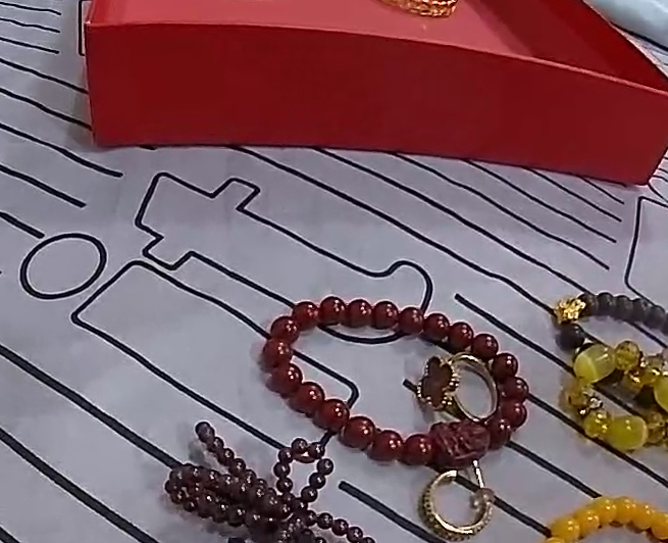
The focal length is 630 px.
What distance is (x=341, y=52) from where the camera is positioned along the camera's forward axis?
0.20 meters

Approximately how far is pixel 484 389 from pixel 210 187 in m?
0.11

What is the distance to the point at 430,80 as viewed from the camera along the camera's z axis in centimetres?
21.2

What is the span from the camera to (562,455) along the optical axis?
15.9cm

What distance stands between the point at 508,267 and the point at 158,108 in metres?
0.13

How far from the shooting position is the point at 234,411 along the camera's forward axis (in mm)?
148

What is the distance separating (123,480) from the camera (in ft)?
0.42

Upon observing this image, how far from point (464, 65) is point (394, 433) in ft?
0.43

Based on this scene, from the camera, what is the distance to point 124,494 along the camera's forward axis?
0.13m

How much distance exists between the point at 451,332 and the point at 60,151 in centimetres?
14.5

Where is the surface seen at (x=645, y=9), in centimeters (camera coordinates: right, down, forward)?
(25.7, -22.6, 44.3)

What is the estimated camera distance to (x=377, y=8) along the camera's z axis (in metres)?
0.35

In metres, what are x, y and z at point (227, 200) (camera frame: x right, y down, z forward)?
(-0.034, -0.023, 0.200)

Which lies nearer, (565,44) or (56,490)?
(56,490)

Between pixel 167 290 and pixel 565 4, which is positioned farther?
pixel 565 4

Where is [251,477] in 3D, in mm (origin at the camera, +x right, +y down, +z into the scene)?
(-18, 45, 133)

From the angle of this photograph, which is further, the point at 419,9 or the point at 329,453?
the point at 419,9

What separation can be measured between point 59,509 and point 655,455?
16.5 centimetres

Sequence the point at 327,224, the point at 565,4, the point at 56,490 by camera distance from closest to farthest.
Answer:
the point at 56,490 → the point at 327,224 → the point at 565,4

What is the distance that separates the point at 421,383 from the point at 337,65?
0.11 meters

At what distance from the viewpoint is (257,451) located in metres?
0.14

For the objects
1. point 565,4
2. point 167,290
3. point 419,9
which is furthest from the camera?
point 419,9

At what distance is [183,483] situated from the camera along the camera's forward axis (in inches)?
5.07
